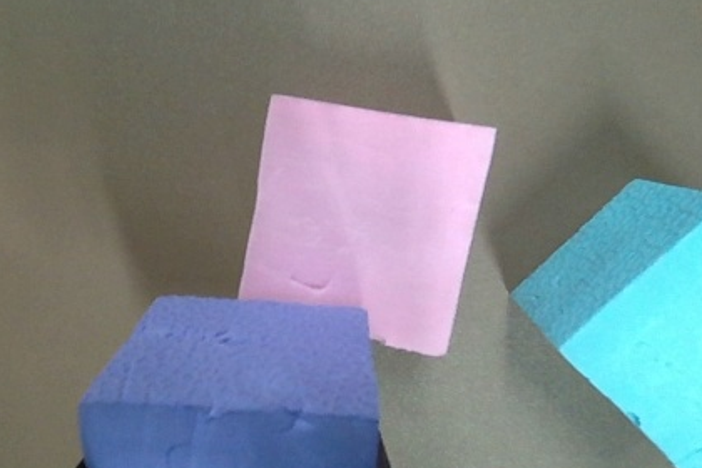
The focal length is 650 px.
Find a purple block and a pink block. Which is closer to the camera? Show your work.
Purple block: at (231, 418), depth ≈ 12.3 cm
Pink block: at (368, 201), depth ≈ 17.3 cm
Comparison: 12.3 < 17.3
Closer: purple block
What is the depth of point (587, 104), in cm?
22.0
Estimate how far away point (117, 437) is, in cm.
12.6
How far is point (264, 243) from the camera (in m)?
0.177
